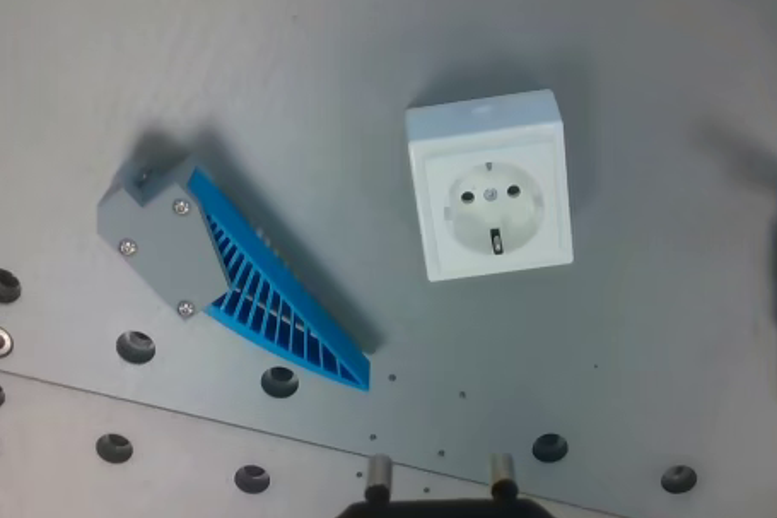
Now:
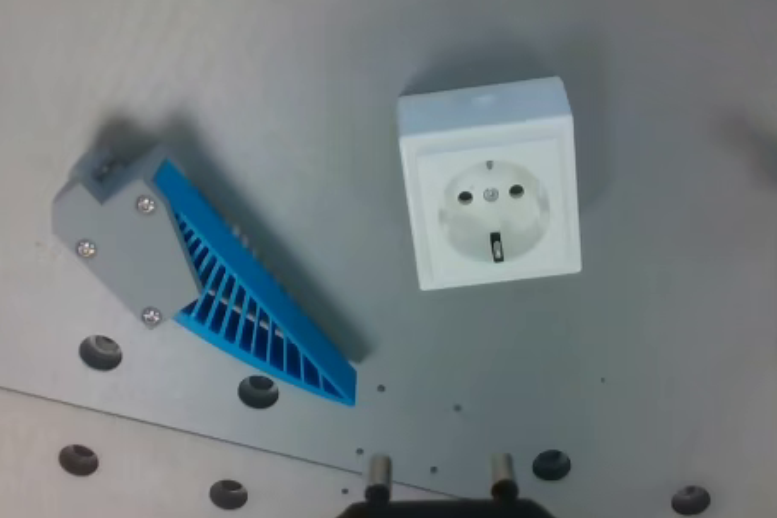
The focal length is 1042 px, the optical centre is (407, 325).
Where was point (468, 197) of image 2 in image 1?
[470, 197]
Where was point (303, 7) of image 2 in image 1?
[320, 30]
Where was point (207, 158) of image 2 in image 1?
[234, 166]
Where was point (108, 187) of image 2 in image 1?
[147, 191]
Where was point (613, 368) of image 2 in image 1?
[605, 355]
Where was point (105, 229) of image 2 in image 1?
[144, 230]
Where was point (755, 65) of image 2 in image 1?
[726, 77]
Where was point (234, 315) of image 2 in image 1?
[259, 310]
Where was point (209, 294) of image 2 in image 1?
[235, 291]
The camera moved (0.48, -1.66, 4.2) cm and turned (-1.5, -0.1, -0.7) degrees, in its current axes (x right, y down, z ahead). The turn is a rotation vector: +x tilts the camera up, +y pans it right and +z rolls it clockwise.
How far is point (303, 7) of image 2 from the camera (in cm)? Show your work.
Same point in image 1: (320, 30)
Lens distortion: small
Corrected for the turn = (320, 30) rotated by (1.5, 0.1, 0.7) degrees = (325, -1)
Parallax in x = 325 - 303 = 22 px
Pixels from centre = 325 - 407 = -82 px
Depth = (focal length * move right - pixels from centre * move ahead) / parallax = (1042 * 0.48 - (-82) * 4.2) / 22 = (500.16 - (-344.4)) / 22 = 844.56 / 22 = 38.4 cm
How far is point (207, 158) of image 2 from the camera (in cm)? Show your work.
Same point in image 1: (234, 166)
Lens distortion: small
Corrected for the turn = (234, 166) rotated by (1.5, 0.1, 0.7) degrees = (237, 136)
Parallax in x = 237 - 207 = 30 px
Pixels from centre = 237 - 407 = -170 px
Depth = (focal length * move right - pixels from centre * move ahead) / parallax = (1042 * 0.48 - (-170) * 4.2) / 30 = (500.16 - (-714)) / 30 = 1214.16 / 30 = 40.5 cm
